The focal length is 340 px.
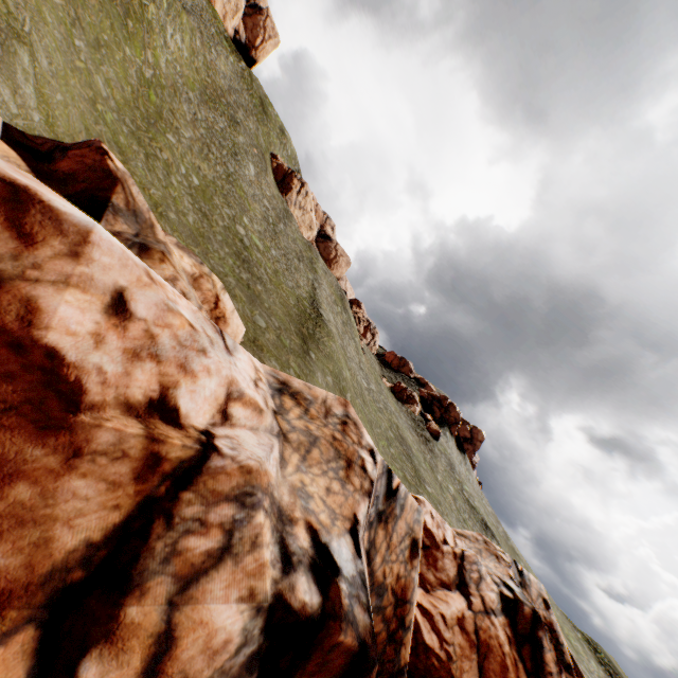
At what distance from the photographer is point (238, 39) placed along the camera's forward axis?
65.6 meters

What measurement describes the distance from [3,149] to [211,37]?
59.8 meters

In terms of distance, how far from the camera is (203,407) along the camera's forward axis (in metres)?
5.00

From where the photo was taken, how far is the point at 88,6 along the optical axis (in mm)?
20688

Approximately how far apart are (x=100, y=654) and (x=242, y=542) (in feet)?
5.19

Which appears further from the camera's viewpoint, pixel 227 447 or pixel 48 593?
pixel 227 447

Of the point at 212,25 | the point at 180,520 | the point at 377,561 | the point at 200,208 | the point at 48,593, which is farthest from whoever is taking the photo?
the point at 212,25

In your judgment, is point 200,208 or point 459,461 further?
point 459,461

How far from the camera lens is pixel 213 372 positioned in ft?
16.7

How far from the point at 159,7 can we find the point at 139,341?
1679 inches

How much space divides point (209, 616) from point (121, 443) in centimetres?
221

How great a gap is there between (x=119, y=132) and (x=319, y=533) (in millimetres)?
25466

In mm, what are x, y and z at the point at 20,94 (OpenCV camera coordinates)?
(-12149, -9319, 12938)

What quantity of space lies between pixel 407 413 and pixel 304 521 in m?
55.3

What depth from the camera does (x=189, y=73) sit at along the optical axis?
3738 centimetres

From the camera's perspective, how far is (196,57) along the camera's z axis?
4191 cm

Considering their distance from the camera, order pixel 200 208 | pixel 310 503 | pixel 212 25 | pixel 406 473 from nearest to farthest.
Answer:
pixel 310 503, pixel 200 208, pixel 406 473, pixel 212 25

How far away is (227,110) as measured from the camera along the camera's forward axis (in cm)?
4688

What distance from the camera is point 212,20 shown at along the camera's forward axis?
186 feet

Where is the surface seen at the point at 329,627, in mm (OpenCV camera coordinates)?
(-128, 4115, 4832)

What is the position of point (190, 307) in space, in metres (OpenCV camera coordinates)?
(-2.26, -0.47, 5.14)

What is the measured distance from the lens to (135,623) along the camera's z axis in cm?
345

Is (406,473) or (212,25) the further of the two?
(212,25)
